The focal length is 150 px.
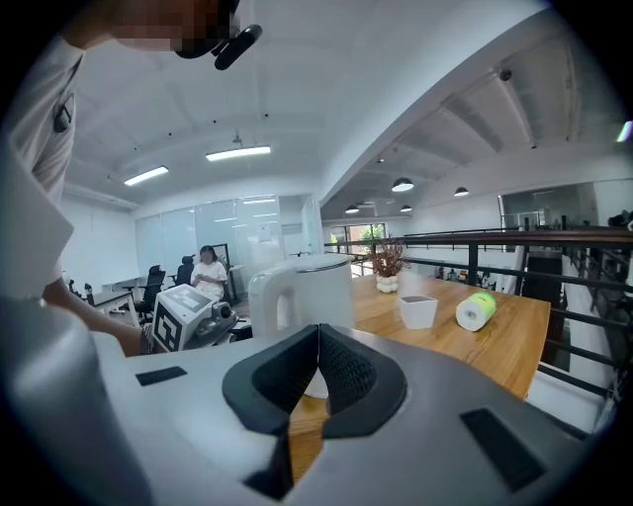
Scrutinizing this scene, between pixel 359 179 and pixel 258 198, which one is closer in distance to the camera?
pixel 258 198

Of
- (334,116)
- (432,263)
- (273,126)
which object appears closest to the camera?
(432,263)

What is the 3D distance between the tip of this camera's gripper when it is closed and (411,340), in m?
0.391

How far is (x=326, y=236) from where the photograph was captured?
19.197 ft

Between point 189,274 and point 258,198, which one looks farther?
point 258,198

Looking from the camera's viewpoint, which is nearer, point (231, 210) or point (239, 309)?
point (239, 309)

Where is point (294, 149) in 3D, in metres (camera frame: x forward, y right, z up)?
(3.359, -0.576, 2.600)

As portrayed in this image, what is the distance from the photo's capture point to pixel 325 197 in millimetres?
3479

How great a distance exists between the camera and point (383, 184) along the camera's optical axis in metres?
5.658

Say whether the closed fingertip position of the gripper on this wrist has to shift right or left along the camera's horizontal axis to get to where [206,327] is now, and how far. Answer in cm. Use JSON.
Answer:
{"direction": "left", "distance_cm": 13.0}

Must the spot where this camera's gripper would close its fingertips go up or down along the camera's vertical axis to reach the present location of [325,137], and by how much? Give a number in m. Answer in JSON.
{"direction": "up", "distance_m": 2.534}

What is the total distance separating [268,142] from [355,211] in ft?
12.874

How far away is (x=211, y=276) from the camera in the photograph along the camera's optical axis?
182.9cm

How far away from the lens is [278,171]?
354.6 cm

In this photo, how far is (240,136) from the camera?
2.551m

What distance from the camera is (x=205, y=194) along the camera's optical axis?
3165mm

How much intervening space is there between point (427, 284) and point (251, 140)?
13.011 ft

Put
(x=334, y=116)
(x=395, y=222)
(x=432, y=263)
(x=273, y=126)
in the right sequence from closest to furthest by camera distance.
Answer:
(x=432, y=263)
(x=334, y=116)
(x=273, y=126)
(x=395, y=222)

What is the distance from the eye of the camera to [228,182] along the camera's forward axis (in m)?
3.292

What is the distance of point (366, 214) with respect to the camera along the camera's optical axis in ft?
19.268

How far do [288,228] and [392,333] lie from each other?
385.5 centimetres

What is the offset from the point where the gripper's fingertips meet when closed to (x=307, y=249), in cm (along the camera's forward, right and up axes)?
(411.2, -27.0, 11.1)

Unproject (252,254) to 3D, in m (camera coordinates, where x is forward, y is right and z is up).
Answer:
(3.516, -1.581, -0.071)

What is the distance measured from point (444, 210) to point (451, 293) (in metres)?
6.383

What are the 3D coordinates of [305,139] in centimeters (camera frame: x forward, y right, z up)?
(307.4, -28.0, 266.9)

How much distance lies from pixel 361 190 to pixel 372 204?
0.732 metres

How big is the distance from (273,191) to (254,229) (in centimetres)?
108.4
